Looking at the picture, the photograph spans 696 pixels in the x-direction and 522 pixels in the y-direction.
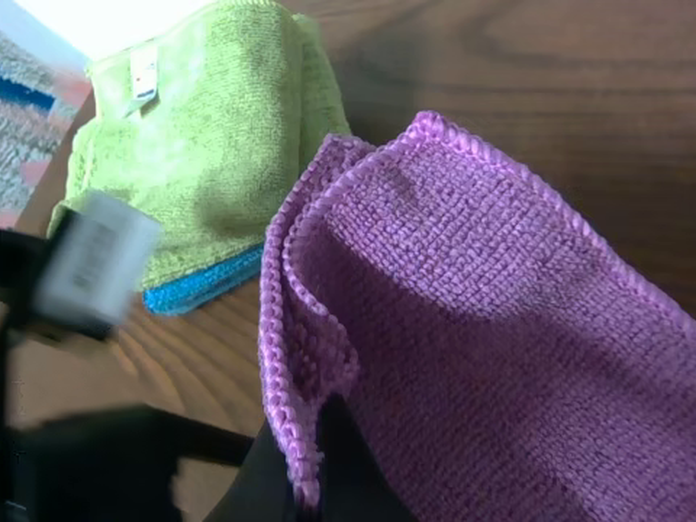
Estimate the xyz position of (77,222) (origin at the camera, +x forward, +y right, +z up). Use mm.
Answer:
(125, -76, 11)

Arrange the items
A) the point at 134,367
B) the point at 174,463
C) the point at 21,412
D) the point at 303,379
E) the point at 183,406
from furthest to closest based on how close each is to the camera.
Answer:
the point at 21,412 > the point at 134,367 > the point at 183,406 > the point at 174,463 > the point at 303,379

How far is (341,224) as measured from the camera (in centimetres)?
11.7

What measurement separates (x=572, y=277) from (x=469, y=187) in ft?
0.117

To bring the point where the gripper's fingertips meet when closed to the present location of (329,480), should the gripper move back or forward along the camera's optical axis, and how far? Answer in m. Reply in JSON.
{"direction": "back", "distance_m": 0.032}

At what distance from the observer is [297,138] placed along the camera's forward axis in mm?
217

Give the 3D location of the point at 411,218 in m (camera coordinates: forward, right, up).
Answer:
(0.123, 0.016, 0.011)

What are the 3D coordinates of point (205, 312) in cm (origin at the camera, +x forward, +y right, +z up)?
(28.9, -9.0, -3.2)

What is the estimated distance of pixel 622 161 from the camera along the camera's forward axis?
0.187 m

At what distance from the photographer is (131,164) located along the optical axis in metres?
0.250

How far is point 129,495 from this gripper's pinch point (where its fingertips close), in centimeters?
4.1

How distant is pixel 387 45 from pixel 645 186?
18.0 centimetres

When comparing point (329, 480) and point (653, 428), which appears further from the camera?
point (653, 428)

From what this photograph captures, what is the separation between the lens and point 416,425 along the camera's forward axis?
0.400 ft

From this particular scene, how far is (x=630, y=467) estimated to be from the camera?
127 millimetres

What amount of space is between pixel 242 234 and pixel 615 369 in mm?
156

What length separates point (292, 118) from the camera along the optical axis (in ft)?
0.706

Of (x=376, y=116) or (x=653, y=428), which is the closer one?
(x=653, y=428)

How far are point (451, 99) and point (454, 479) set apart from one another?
0.623ft

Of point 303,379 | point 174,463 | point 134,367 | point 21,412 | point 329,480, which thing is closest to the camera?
point 329,480

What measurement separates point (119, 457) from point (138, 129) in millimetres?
203

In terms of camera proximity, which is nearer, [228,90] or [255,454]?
[255,454]

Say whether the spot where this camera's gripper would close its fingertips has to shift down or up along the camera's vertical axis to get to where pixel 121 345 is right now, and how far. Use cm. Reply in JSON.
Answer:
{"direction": "down", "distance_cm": 2.8}

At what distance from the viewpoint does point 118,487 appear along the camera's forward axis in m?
0.095

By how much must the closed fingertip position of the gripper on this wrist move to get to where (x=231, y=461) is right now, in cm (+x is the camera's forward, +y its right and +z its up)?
(4.9, -2.7, -2.8)

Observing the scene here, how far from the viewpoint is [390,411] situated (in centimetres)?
12.1

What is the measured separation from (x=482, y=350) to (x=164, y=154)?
0.609 ft
